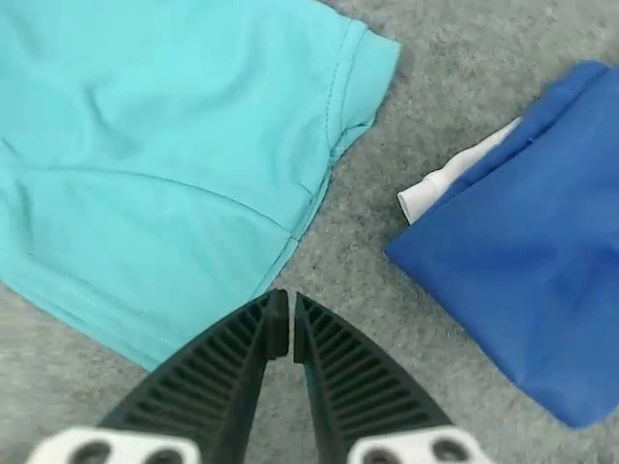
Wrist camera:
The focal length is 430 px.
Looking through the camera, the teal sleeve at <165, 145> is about 23.1 cm away.
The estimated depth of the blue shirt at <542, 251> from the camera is 24.2 cm.
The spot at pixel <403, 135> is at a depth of 25.4 cm.
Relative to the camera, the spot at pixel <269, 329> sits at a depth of 12.3 cm.
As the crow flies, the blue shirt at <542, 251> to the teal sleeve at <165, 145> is 21.2 cm.
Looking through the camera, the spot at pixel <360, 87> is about 22.8 cm away.
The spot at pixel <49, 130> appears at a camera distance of 22.1 cm.
